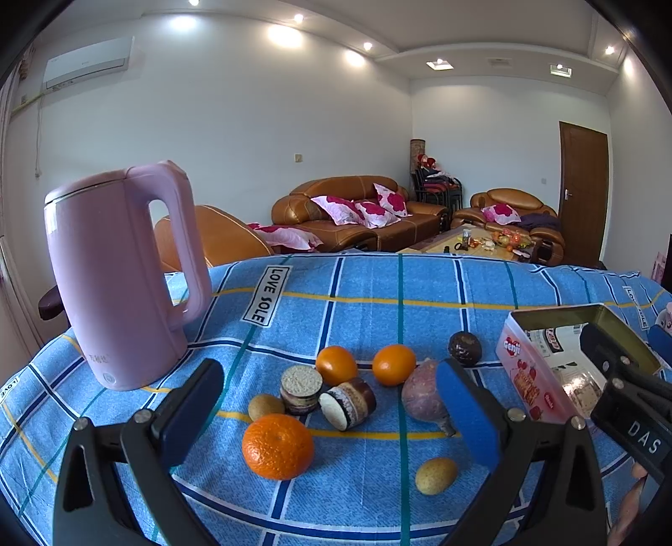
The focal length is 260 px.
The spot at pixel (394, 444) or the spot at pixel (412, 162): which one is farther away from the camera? The spot at pixel (412, 162).
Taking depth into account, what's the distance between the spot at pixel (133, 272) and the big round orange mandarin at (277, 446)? 0.20m.
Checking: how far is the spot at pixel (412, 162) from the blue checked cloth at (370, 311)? 4.40m.
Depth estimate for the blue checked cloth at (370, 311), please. 0.28m.
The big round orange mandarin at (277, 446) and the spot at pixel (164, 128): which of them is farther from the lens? The spot at pixel (164, 128).
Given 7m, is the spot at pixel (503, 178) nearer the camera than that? Yes.
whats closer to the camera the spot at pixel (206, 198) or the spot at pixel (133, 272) The spot at pixel (133, 272).
